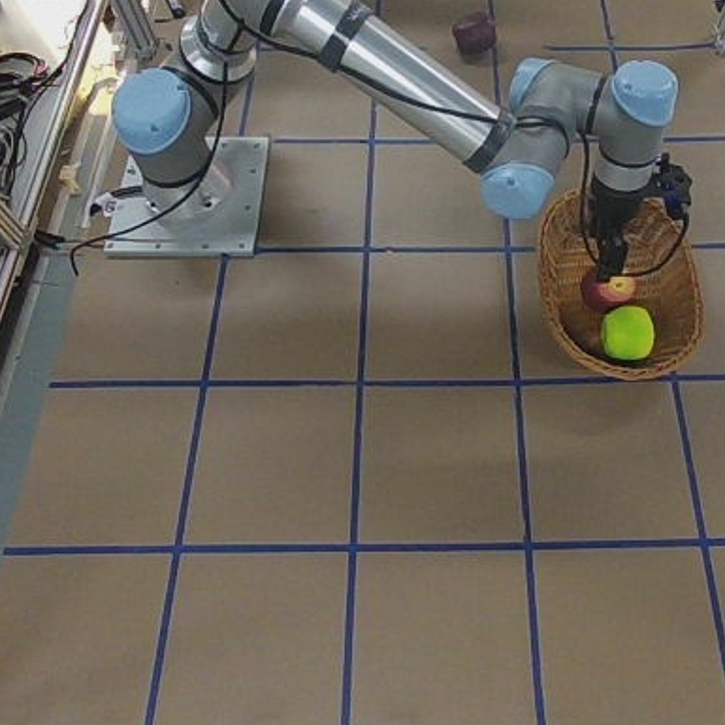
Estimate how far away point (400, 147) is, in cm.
129.8
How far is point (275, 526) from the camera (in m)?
0.961
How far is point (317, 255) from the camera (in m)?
1.181
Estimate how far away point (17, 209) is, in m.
2.019
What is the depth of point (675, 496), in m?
0.977
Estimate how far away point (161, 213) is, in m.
1.170
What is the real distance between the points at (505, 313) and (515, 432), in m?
0.196
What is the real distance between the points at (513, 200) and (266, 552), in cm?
58.1
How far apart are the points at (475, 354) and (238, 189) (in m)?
0.514
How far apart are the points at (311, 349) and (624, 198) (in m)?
0.523
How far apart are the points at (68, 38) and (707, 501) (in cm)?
242.2
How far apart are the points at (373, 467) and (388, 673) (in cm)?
26.0
